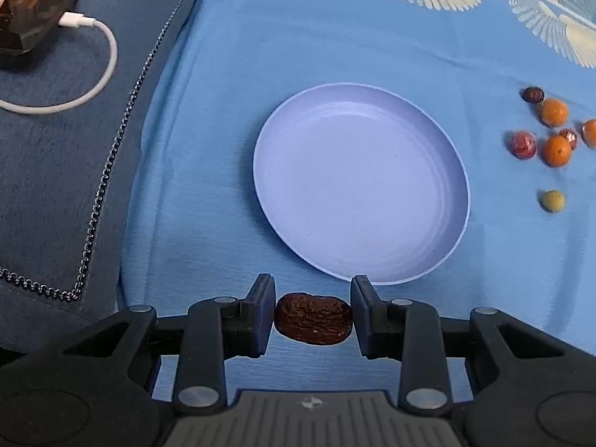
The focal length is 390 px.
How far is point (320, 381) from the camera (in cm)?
27.3
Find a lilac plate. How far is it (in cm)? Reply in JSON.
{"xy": [362, 183], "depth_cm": 34.8}
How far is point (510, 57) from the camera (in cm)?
48.7
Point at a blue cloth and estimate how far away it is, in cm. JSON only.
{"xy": [269, 33], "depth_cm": 41.8}
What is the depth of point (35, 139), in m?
0.181
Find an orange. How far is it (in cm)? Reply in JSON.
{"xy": [554, 110], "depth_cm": 42.5}
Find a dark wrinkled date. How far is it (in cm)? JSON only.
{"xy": [316, 320], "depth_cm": 14.2}
